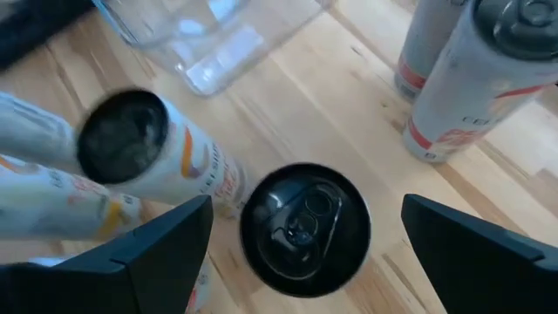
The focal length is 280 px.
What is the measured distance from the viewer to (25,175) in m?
0.19

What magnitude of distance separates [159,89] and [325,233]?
0.31 meters

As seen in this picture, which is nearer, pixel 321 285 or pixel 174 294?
pixel 174 294

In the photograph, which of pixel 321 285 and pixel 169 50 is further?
pixel 169 50

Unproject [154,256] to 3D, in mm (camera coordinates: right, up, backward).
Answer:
(-31, -24, -67)

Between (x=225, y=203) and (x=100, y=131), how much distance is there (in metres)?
0.12

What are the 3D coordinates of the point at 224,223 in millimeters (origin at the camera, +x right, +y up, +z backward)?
(-59, -67, -282)

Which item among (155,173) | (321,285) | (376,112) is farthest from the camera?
(376,112)

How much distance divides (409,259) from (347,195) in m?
0.17

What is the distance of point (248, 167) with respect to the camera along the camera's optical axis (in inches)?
11.61

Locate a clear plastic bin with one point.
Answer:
(205, 35)

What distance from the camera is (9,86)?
394mm

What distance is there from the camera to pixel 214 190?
205 mm

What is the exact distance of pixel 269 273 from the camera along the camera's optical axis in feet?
0.38

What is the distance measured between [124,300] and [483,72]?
16.9cm

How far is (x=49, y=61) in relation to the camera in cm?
39.6

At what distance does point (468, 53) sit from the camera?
138mm

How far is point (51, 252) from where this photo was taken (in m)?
0.30
